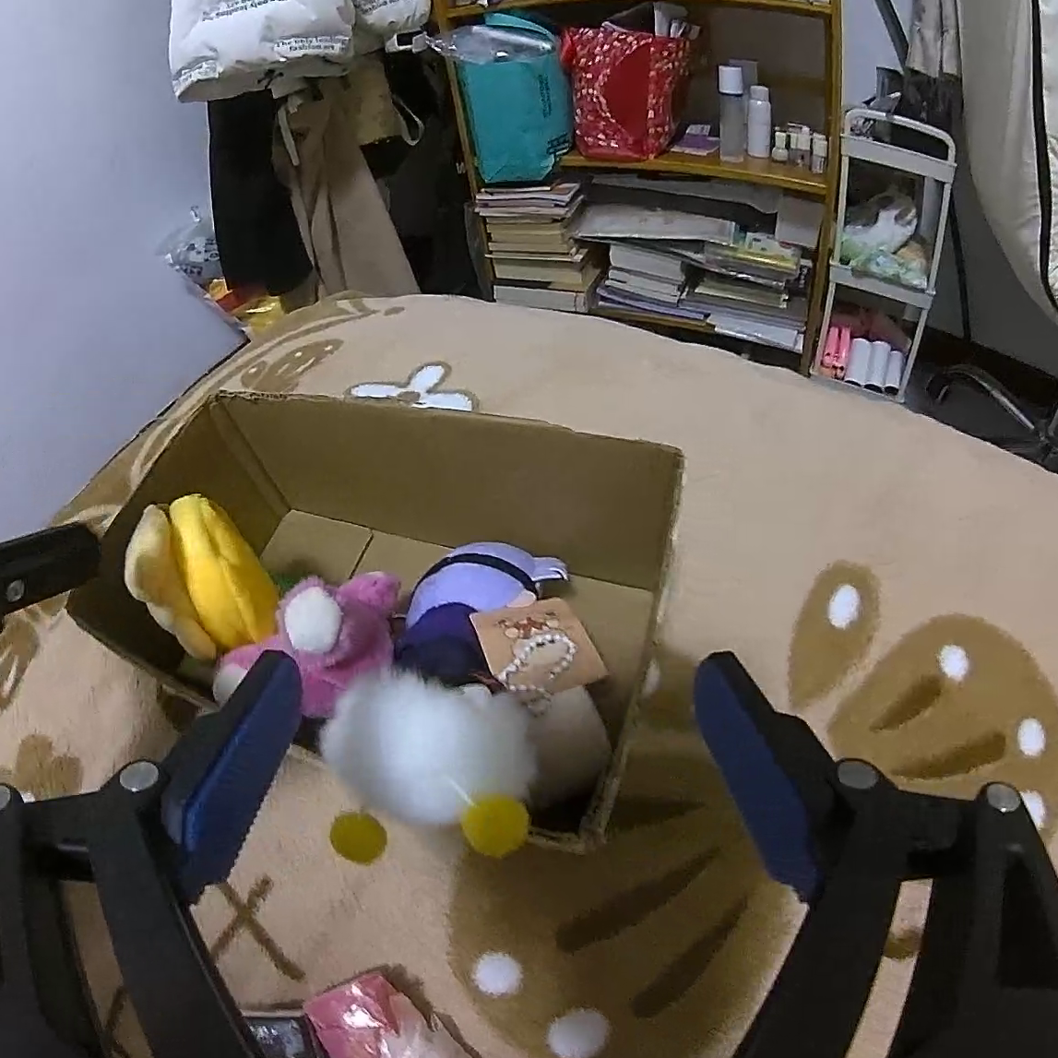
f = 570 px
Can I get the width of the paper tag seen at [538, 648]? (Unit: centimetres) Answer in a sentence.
The real width of the paper tag seen at [538, 648] is roughly 3.9 cm.

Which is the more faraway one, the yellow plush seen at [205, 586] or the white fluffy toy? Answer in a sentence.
From the camera's viewpoint, the farther of the yellow plush seen at [205, 586] and the white fluffy toy is the yellow plush.

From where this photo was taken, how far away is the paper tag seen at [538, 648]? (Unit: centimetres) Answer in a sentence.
The depth of the paper tag seen at [538, 648] is 20.4 cm.

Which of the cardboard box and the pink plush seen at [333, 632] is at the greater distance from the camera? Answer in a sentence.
Seen from the camera, of the cardboard box and the pink plush seen at [333, 632] the further one is the cardboard box.

